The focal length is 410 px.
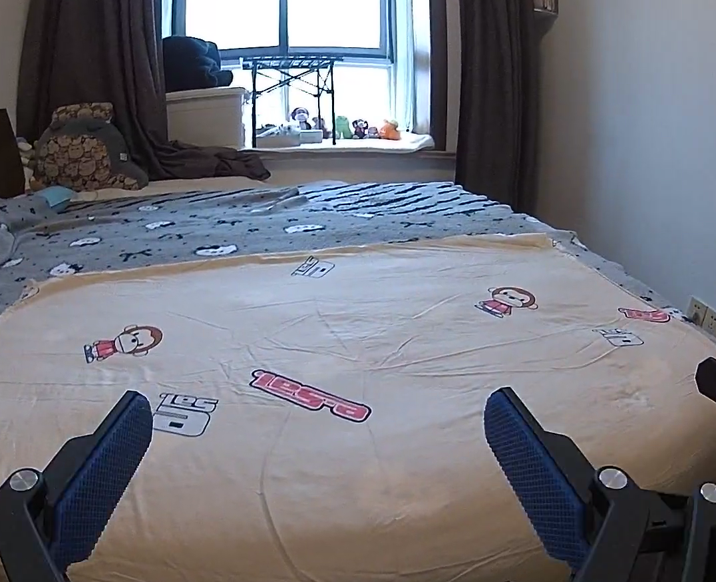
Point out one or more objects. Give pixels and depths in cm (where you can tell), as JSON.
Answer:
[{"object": "window sill", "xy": [376, 146]}, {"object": "cream blanket", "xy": [321, 356], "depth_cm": 50.2}]

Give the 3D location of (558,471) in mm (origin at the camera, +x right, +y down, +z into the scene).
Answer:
(45, 40, 77)

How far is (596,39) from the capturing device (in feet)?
4.504

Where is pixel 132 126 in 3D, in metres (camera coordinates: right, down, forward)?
(-1.000, -0.738, 1.536)

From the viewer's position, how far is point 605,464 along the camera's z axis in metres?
0.329

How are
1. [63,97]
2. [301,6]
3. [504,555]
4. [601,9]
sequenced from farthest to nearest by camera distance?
[301,6], [63,97], [601,9], [504,555]

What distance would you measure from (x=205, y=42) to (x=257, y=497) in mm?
2067

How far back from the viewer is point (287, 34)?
2220 mm

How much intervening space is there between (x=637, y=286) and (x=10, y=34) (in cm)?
248.5

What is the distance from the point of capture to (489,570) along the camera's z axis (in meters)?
0.296

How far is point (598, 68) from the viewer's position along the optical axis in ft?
4.675

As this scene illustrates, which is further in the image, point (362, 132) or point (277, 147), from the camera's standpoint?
point (362, 132)

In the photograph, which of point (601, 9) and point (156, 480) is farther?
point (601, 9)

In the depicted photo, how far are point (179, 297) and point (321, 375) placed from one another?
0.328m

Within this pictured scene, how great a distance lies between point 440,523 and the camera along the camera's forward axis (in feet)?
0.976

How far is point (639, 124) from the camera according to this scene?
1.281 metres

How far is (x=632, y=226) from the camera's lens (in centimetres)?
143.1

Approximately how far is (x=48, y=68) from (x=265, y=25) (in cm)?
137.6
